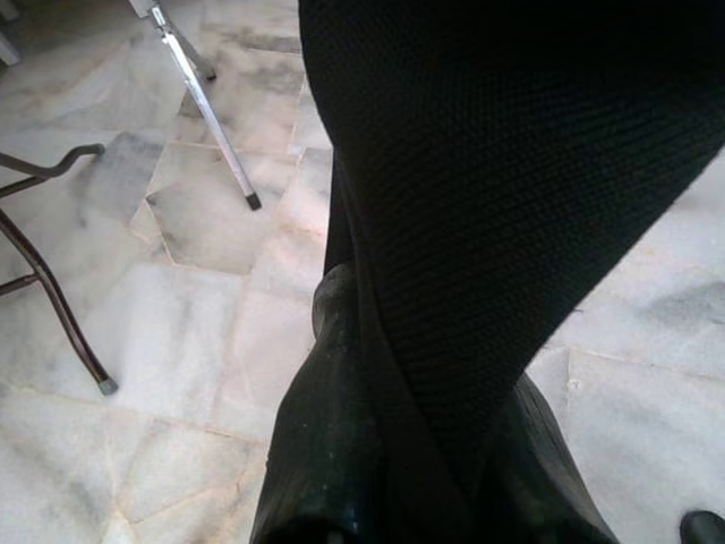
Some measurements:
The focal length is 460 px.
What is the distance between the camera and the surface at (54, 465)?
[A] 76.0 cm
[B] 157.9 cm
A
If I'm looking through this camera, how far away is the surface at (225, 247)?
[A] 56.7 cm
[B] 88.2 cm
B
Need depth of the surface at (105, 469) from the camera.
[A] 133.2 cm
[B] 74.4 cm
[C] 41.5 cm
B
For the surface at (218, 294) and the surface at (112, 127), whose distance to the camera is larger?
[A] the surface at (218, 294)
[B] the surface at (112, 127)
B
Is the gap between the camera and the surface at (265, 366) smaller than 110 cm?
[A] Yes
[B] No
A
